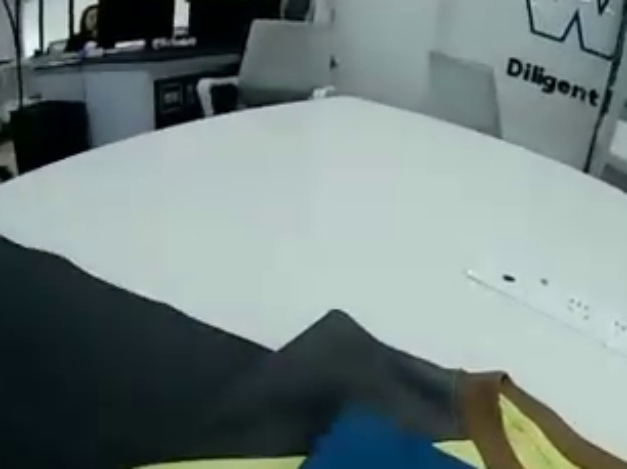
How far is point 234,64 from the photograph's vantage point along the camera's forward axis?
7.013 ft

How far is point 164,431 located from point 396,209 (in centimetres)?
28.2

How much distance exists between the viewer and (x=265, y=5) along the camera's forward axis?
2870 mm

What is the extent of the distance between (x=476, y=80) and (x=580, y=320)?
174.0 cm

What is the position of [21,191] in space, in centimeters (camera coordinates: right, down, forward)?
(-29.3, -6.0, 37.0)

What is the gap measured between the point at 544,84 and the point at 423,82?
67.9 centimetres

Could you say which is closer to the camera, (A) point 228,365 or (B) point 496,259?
(A) point 228,365

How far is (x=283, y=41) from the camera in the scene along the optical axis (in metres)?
2.038

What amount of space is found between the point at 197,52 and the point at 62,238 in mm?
2140

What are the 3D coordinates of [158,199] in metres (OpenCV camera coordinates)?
(-0.130, -0.033, 0.353)

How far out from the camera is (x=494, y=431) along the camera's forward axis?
6.31 inches

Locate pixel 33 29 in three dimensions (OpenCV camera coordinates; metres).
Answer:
(-3.664, -3.094, 4.592)

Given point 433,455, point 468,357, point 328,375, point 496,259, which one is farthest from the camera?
point 496,259

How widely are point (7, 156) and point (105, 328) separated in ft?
11.845

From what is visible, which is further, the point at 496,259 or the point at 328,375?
the point at 496,259

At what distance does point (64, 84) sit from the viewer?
206.8cm

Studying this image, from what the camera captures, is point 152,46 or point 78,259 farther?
point 152,46

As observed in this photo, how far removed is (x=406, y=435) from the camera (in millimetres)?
155

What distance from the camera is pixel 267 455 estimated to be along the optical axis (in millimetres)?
142

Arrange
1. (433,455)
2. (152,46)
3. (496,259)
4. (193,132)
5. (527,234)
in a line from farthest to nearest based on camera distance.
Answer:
(152,46) > (193,132) > (527,234) > (496,259) > (433,455)

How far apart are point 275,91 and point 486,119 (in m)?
0.981

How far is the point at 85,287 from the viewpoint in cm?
22.8

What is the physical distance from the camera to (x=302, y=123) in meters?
0.655
